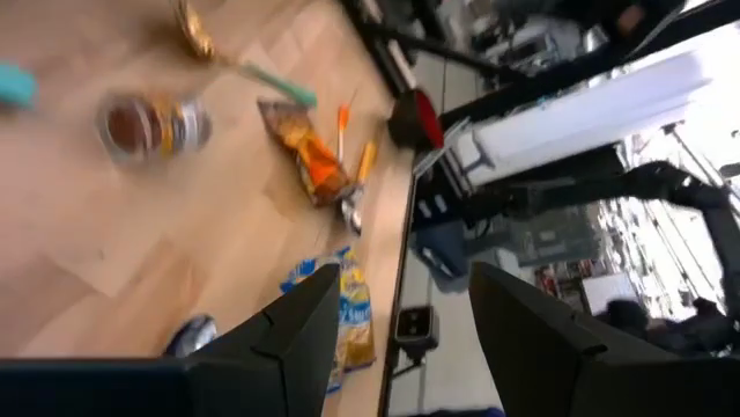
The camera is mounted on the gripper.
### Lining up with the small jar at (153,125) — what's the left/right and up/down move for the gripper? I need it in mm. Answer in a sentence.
The horizontal and vertical correction to target the small jar at (153,125) is 135 millimeters left and 30 millimeters up.

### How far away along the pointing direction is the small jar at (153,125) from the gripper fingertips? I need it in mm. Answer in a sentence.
The gripper's remaining advance to be level with the small jar at (153,125) is 116 millimeters.

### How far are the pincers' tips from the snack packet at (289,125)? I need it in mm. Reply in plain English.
Straight-line range from the fingertips to the snack packet at (289,125): 311 millimeters.

